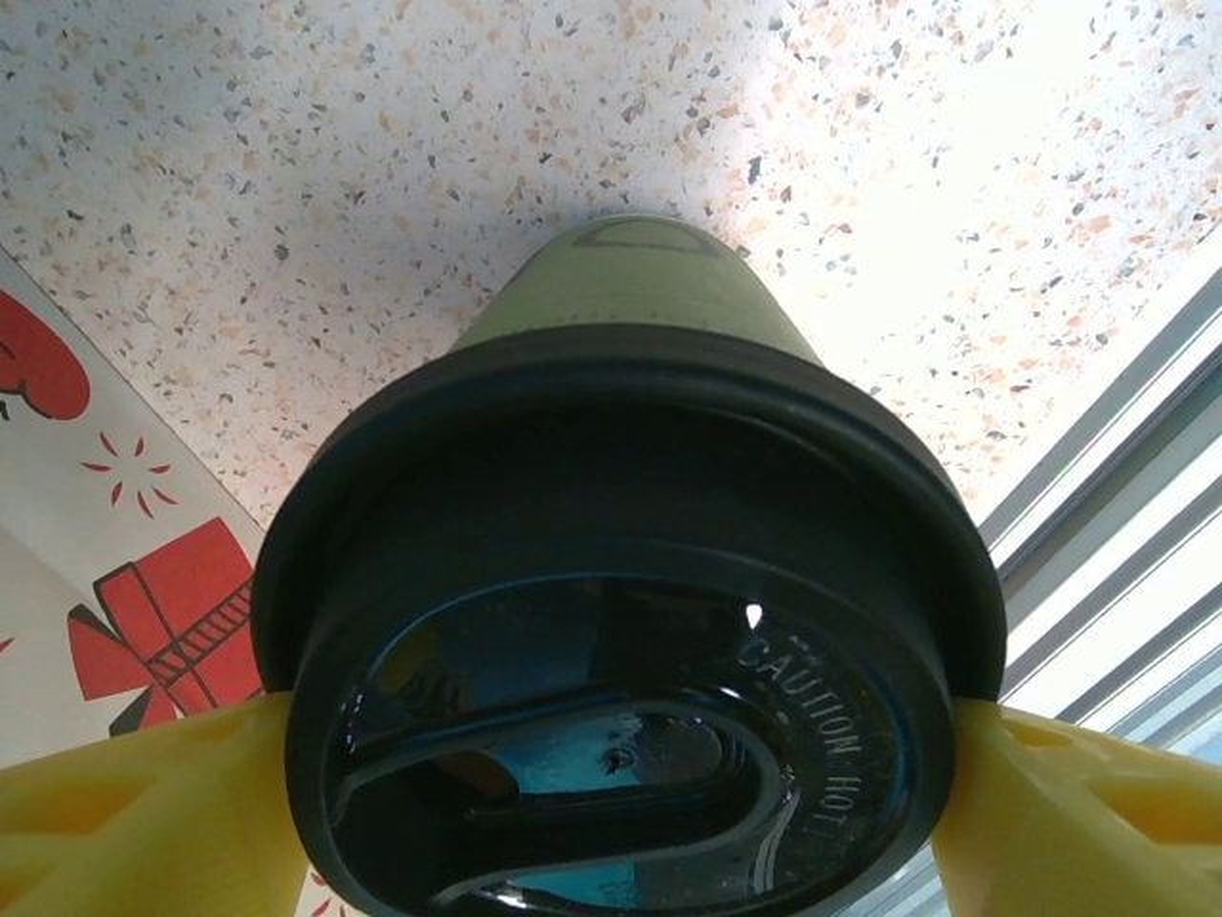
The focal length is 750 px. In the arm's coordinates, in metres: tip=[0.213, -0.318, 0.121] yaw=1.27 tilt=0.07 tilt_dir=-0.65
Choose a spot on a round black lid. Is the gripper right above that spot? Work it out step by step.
Round black lid: at (631, 633)
Spot straight below the gripper: (621, 730)
Gap right in the picture: about 0.001 m
Gap up in the picture: about 0.027 m
Picture right, in the arm's axes = (cos(yaw), sin(yaw)) = (cos(1.27), sin(1.27)) = (0.296, 0.955)
Picture up, in the arm's axes = (-sin(yaw), cos(yaw)) = (-0.955, 0.296)
Move = gap right * picture right + gap up * picture up = 0.001 * (0.296, 0.955) + 0.027 * (-0.955, 0.296) = (-0.025, 0.009) m
New position = tip + move = (0.213, -0.318) + (-0.025, 0.009) = (0.188, -0.309) m
Distance to move = sqrt((-0.025)^2 + 0.009^2) = 0.027 m
Lined up (within 0.02 m)? 0.027 >= 0.02, so no
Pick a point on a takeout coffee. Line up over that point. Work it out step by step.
Takeout coffee: at (650, 325)
Spot straight below the gripper: (621, 730)
Gap right in the picture: about 0.003 m
Gap up in the picture: about 0.051 m
Picture right, in the arm's axes = (cos(yaw), sin(yaw)) = (cos(1.27), sin(1.27)) = (0.296, 0.955)
Picture up, in the arm's axes = (-sin(yaw), cos(yaw)) = (-0.955, 0.296)
Move = gap right * picture right + gap up * picture up = 0.003 * (0.296, 0.955) + 0.051 * (-0.955, 0.296) = (-0.048, 0.018) m
New position = tip + move = (0.213, -0.318) + (-0.048, 0.018) = (0.165, -0.300) m
Distance to move = sqrt((-0.048)^2 + 0.018^2) = 0.051 m
Lined up to begin with (within 0.02 m)? 0.051 >= 0.02, so no
